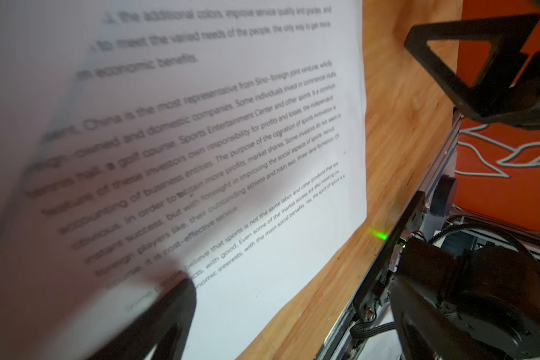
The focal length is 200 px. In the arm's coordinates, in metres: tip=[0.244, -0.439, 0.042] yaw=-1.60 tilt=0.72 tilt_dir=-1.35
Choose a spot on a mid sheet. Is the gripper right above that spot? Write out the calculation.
Mid sheet: at (182, 144)
Where the gripper would land: (253, 256)
Error right in the image ≈ -0.029 m
Error up in the image ≈ 0.064 m
Image right, in the arm's axes = (cos(yaw), sin(yaw)) = (cos(-1.60), sin(-1.60)) = (-0.029, -1.000)
Image up, in the arm's axes = (-sin(yaw), cos(yaw)) = (1.000, -0.029)
Move = error right × image right + error up × image up = -0.029 × (-0.029, -1.000) + 0.064 × (1.000, -0.029) = (0.065, 0.027) m
Goal = tip + move = (0.244, -0.439) + (0.065, 0.027) = (0.309, -0.412) m
Distance to move = √(0.065² + 0.027²) = 0.070 m
Lined up (within 0.02 m)? 0.070 ≥ 0.02, so no
